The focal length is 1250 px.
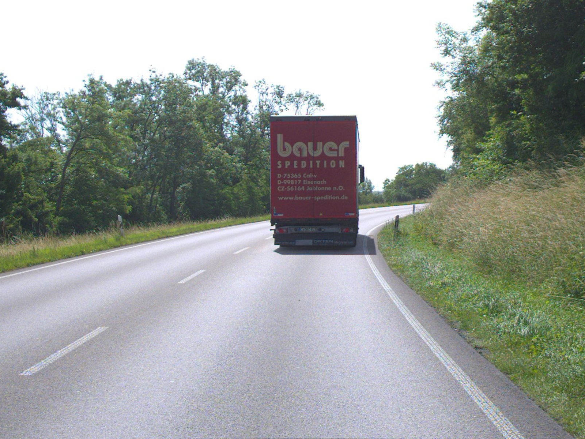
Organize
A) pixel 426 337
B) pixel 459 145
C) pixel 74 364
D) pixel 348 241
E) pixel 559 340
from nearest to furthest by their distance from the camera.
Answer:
pixel 74 364
pixel 559 340
pixel 426 337
pixel 348 241
pixel 459 145

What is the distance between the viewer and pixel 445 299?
1888 cm

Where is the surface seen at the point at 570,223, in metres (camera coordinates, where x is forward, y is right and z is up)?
(20.26, 4.51, -0.07)

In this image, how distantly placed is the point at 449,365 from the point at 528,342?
5.81ft

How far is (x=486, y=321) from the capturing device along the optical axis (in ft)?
50.8

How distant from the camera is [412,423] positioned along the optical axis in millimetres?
8524

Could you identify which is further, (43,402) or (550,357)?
(550,357)

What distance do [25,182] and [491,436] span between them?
7354cm

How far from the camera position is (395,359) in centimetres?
1183

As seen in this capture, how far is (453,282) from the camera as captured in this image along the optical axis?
20969 mm

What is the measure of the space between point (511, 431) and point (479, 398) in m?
1.38

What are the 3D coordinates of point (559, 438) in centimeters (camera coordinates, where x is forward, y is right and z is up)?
(808, 173, -141)

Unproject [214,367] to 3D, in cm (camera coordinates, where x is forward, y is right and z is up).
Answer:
(1155, -72, -135)

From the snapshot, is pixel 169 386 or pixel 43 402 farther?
pixel 169 386

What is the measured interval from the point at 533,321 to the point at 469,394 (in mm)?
4555

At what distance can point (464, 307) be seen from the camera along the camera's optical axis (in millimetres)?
17148

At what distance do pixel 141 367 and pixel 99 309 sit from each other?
605 cm

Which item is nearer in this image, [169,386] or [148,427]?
[148,427]

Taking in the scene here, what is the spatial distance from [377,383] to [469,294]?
794 centimetres

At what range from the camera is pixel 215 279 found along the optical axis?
928 inches

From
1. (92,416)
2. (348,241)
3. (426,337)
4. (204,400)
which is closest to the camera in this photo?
(92,416)

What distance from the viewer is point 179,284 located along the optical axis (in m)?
22.4

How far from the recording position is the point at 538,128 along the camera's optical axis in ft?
127
